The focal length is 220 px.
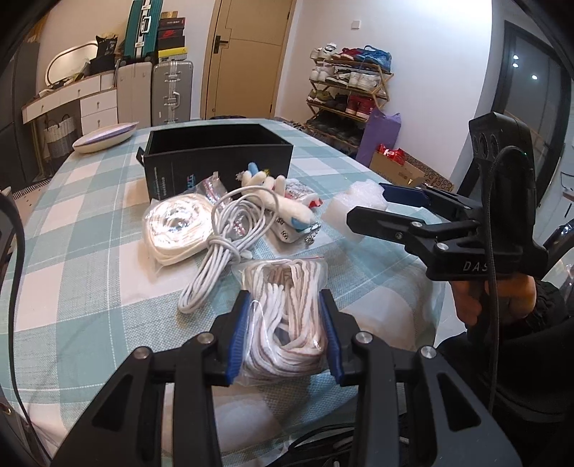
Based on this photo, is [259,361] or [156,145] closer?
[259,361]

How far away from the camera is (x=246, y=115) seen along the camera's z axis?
2.328 metres

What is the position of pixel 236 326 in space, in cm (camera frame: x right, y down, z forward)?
(-2.1, 3.7, 8.7)

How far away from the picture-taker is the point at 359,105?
1.300 metres

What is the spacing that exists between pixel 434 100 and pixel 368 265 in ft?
5.004

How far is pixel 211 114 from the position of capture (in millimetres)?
2092

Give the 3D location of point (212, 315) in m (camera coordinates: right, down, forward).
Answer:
(-0.056, 0.058, 0.153)

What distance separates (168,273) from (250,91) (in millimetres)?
2634

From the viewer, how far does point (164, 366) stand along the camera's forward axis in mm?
62

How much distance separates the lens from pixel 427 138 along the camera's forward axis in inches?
45.77

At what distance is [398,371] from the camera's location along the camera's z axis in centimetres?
6.3

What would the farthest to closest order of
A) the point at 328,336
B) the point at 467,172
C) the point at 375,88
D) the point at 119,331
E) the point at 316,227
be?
the point at 467,172
the point at 375,88
the point at 316,227
the point at 119,331
the point at 328,336

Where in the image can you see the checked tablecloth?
(90, 216)

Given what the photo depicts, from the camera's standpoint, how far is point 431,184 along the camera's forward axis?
3.972ft

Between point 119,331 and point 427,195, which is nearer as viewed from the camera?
point 119,331

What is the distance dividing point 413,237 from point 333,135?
1.696m

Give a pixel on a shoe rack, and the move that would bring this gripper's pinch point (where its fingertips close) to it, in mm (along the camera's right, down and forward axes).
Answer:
[348,93], offset (503, -1200, 1315)

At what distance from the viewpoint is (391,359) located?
0.207 feet

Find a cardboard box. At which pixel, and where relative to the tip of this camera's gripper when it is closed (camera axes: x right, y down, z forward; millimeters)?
[398,169], offset (663, -443, 1000)

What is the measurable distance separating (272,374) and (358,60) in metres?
1.735

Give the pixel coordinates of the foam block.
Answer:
(354, 202)
